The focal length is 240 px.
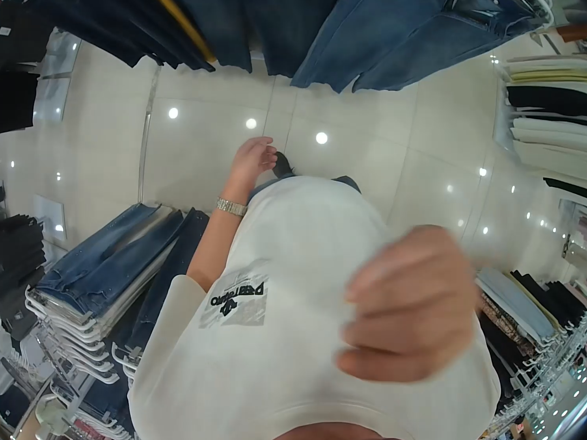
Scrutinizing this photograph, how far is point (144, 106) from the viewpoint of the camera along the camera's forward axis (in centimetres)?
126.2

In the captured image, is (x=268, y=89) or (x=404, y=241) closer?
(x=404, y=241)

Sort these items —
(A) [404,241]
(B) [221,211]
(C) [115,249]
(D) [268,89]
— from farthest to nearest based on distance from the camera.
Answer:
(D) [268,89], (C) [115,249], (B) [221,211], (A) [404,241]

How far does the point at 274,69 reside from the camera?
0.965 meters

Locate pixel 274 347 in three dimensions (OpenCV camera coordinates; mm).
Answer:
(-15, 115, 194)

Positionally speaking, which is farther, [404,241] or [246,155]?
[246,155]

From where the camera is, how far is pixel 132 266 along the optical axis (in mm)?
752

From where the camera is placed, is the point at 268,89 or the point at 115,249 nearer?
the point at 115,249

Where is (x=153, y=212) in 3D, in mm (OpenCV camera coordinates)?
(-829, -37, 1257)

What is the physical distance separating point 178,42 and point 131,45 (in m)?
0.211

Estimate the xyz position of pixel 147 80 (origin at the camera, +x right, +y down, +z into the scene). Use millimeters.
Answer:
(-973, -934, 1194)

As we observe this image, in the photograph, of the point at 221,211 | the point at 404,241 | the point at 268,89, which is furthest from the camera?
the point at 268,89

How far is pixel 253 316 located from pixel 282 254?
88 millimetres

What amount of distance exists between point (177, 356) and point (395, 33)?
786 millimetres

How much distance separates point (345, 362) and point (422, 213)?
1.631 metres

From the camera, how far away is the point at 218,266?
41.2cm

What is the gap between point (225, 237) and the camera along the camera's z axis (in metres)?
0.443

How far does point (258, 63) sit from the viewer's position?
1108 millimetres

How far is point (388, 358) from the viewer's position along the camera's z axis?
9.6cm

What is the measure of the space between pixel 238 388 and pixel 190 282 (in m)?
0.222

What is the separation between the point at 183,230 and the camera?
1108 millimetres

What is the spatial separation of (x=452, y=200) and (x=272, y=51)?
1.580 metres

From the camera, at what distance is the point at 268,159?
0.523m
